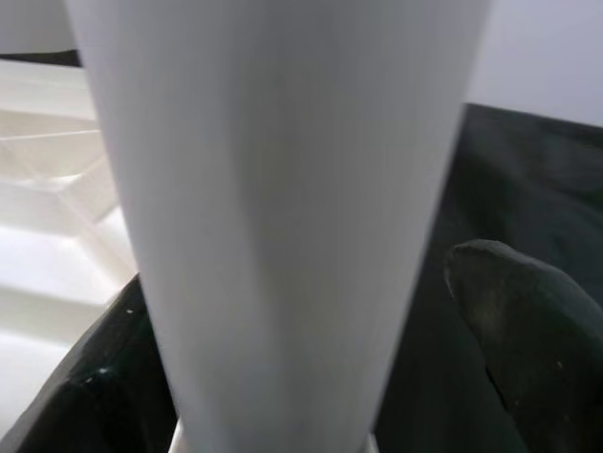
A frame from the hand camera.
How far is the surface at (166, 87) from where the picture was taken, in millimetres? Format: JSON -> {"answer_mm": 63}
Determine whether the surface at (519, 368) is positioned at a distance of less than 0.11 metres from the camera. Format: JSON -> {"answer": true}
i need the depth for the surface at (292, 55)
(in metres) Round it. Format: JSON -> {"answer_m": 0.06}
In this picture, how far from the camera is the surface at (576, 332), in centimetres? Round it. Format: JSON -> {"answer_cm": 6}
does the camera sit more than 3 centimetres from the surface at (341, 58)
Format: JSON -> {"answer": true}
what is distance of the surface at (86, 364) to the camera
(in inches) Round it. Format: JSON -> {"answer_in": 2}
